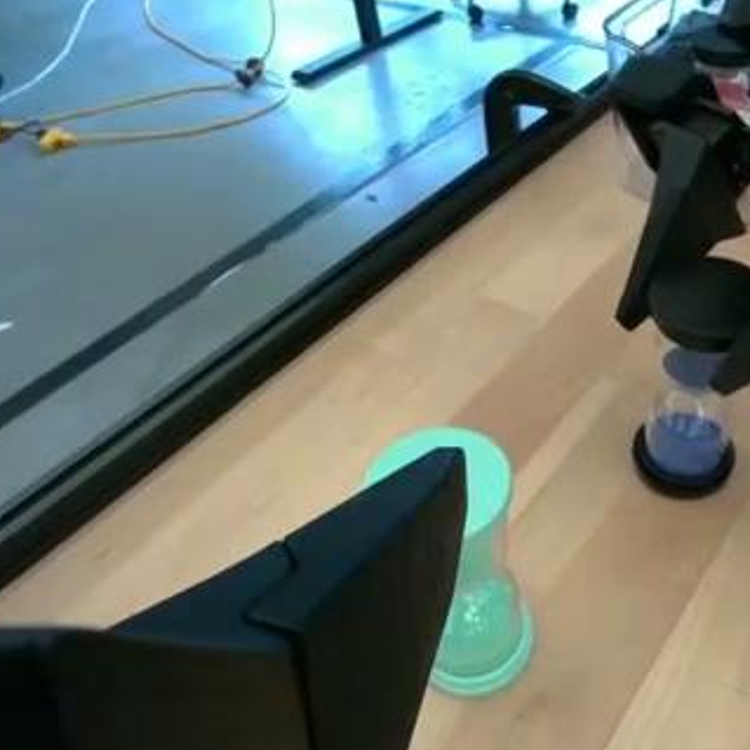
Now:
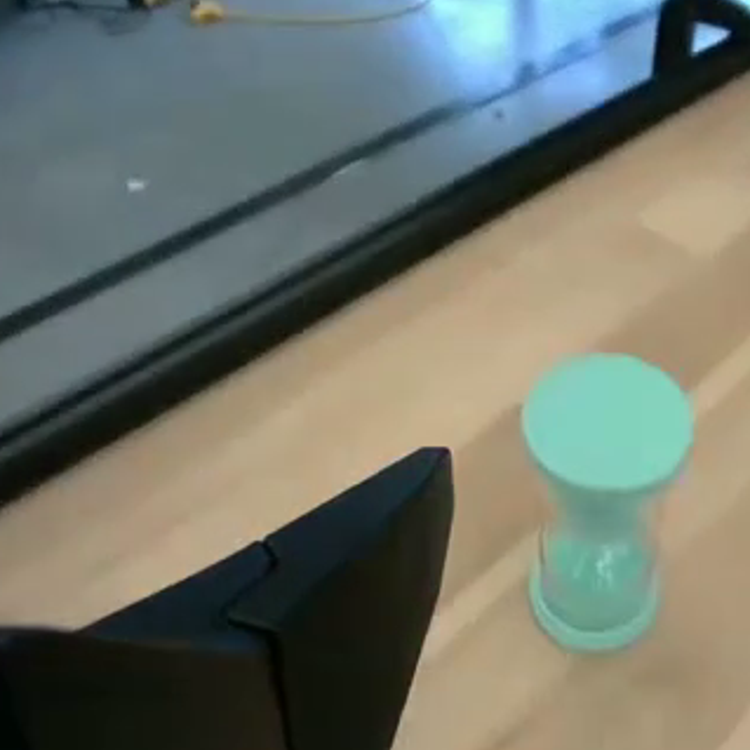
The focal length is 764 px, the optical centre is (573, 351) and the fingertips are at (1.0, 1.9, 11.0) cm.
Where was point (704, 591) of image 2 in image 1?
[572, 623]
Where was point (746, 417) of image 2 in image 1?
[595, 457]
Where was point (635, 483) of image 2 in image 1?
[488, 534]
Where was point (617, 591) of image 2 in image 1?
[491, 634]
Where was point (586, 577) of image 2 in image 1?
[458, 628]
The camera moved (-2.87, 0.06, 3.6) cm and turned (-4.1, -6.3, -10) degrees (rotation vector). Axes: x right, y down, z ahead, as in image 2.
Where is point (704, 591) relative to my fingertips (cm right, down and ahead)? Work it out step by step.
Same point in image 1: (572, 623)
Lens distortion: small
Corrected for the turn = (572, 623) rotated by (4.1, 6.3, 10) degrees = (613, 567)
Disparity in x = 613 - 704 = -91 px
Pixels from centre = 613 - 573 = 40 px
Depth = (focal length * move right - pixels from centre * move ahead) / disparity = (764 * (-2.87) - 40 * 3.6) / (-91) = (-2192.68 - 144) / (-91) = -2336.68 / (-91) = 25.7 cm
Right of the camera = (x - centre x) * depth / focal length = (704 - 573) * 25.7 / 764 = 4.4 cm
Down from the camera = (y - centre y) * depth / focal length = (591 - 351) * 25.7 / 764 = 8.1 cm
From the fingertips = (right, down, depth) - fingertips = (4.4, 8.1, 25.7) - (1.0, 1.9, 11.0) = (3.4, 6.2, 14.7) cm
Is that point where the fingertips would close? no
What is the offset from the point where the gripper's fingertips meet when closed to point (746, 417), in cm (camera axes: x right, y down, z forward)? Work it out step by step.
Same point in image 1: (595, 457)
Lens distortion: small
Corrected for the turn = (595, 457) rotated by (4.1, 6.3, 10) degrees = (665, 412)
Disparity in x = 665 - 746 = -81 px
Pixels from centre = 665 - 573 = 92 px
Depth = (focal length * move right - pixels from centre * move ahead) / disparity = (764 * (-2.87) - 92 * 3.6) / (-81) = (-2192.68 - 331.2) / (-81) = -2523.88 / (-81) = 31.2 cm
Right of the camera = (x - centre x) * depth / focal length = (746 - 573) * 31.2 / 764 = 7.1 cm
Down from the camera = (y - centre y) * depth / focal length = (417 - 351) * 31.2 / 764 = 2.7 cm
From the fingertips = (right, down, depth) - fingertips = (7.1, 2.7, 31.2) - (1.0, 1.9, 11.0) = (6.1, 0.8, 20.2) cm
Is that point where the fingertips would close? no
